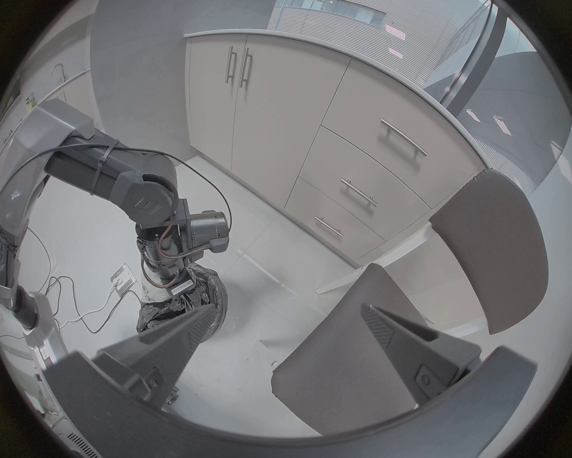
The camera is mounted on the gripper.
**In this image, which is closer: the surface at (238, 215) or the surface at (302, 139)? Answer in a sentence.**
Of the surface at (238, 215) and the surface at (302, 139), the camera is closer to the surface at (302, 139).

**Which has the larger distance to the camera, the surface at (190, 243) or the surface at (242, 253)? Answer in a sentence.**
Given the surface at (190, 243) and the surface at (242, 253), the farther one from the lens is the surface at (242, 253).

**Estimate the distance between the camera and the surface at (173, 194). A rough figure will do. Answer in a sentence.**
The distance between the lens and the surface at (173, 194) is 128 mm.

**Check: the surface at (390, 299) nearer than 180 mm to camera? Write 1 for yes and 0 for no.**
0

**Can you tell how far the surface at (328, 195) is from the camera? A rough figure will do. Answer in a sentence.**
The camera is separated from the surface at (328, 195) by 592 mm.

